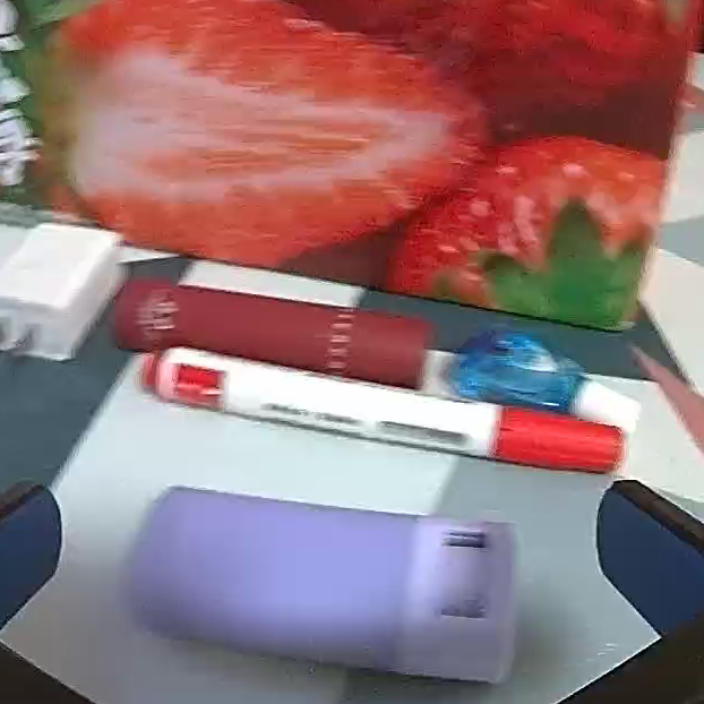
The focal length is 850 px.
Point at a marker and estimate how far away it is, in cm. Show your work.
Position in the image: (196, 378)
Endpoints: (143, 370), (621, 454)
Size in the image = √((621 − 143)² + (454 − 370)²) = 485 px
Actual size ≈ 14.4 cm
Distance from the camera = focal length × actual size / size in the image = 850 × 14.4 / 485 = 25.2 cm
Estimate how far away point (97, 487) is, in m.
0.233
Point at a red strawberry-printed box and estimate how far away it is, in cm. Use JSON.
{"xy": [391, 67], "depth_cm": 25.3}
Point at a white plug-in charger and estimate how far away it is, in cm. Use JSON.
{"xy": [44, 297], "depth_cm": 26.8}
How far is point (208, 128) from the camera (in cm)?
28.6
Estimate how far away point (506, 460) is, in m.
0.238
